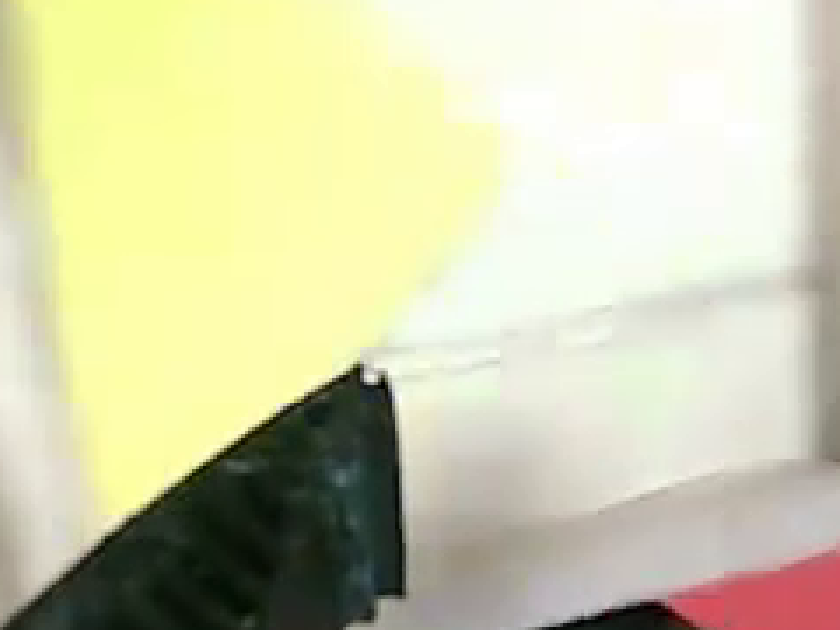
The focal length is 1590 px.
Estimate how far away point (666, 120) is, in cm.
18.4
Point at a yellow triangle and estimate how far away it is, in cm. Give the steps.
Location: (257, 180)
Edge pixels: (26, 131), (401, 62)
Span in the image = √((401 - 26)² + (131 - 62)²) = 381 px
Real span ≈ 4.0 cm
Distance = focal length × real span / span in the image = 1590 × 4.0 / 381 = 16.7 cm
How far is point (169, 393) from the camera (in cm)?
17.7
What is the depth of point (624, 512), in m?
0.196
